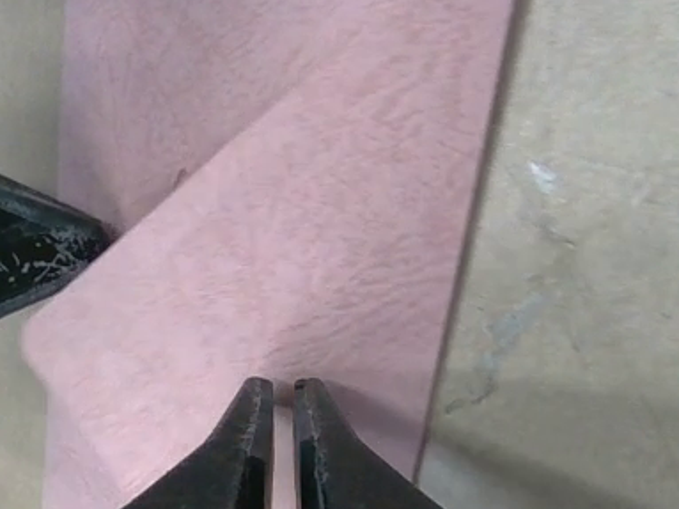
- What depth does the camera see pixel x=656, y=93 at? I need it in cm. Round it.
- The depth is 12 centimeters.
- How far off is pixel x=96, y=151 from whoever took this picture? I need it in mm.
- Pixel x=96, y=151 sits about 187 millimeters away.
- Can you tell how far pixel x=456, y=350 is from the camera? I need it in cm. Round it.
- Depth: 14 centimeters.
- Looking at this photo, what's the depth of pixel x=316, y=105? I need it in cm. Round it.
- About 15 centimeters from the camera.
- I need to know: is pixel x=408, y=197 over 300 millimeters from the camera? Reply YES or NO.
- NO
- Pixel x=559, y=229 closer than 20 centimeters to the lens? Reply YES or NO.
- YES
